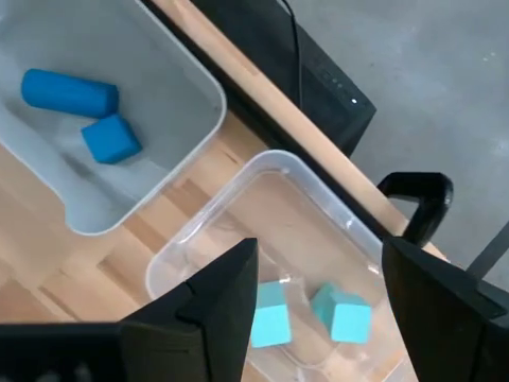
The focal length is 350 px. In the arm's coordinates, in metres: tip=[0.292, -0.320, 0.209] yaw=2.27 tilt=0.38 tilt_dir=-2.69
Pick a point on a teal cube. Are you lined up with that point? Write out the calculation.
Teal cube: pixel (271, 333)
Going straight down, the gripper lands at: (280, 213)
Gap right in the picture ≈ -0.011 m
Gap up in the picture ≈ -0.089 m
Picture right, in the arm's axes = (cos(yaw), sin(yaw)) = (cos(2.27), sin(2.27)) = (-0.644, 0.765)
Picture up, in the arm's axes = (-sin(yaw), cos(yaw)) = (-0.765, -0.644)
Move = gap right × picture right + gap up × picture up = -0.011 × (-0.644, 0.765) + (-0.089) × (-0.765, -0.644) = (0.075, 0.049) m
Target = tip + move = (0.292, -0.320) + (0.075, 0.049) = (0.367, -0.271) m
Distance to move = √(0.075² + 0.049²) = 0.090 m
Lined up (within 0.02 m)? 0.090 ≥ 0.02, so no
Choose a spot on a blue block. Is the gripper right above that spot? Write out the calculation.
Blue block: pixel (57, 91)
Going straight down, the gripper lands at: (280, 213)
Gap right in the picture ≈ -0.179 m
Gap up in the picture ≈ 0.097 m
Picture right, in the arm's axes = (cos(yaw), sin(yaw)) = (cos(2.27), sin(2.27)) = (-0.644, 0.765)
Picture up, in the arm's axes = (-sin(yaw), cos(yaw)) = (-0.765, -0.644)
Move = gap right × picture right + gap up × picture up = -0.179 × (-0.644, 0.765) + 0.097 × (-0.765, -0.644) = (0.041, -0.199) m
Target = tip + move = (0.292, -0.320) + (0.041, -0.199) = (0.333, -0.519) m
Distance to move = √(0.041² + (-0.199)²) = 0.203 m
Lined up (within 0.02 m)? 0.203 ≥ 0.02, so no
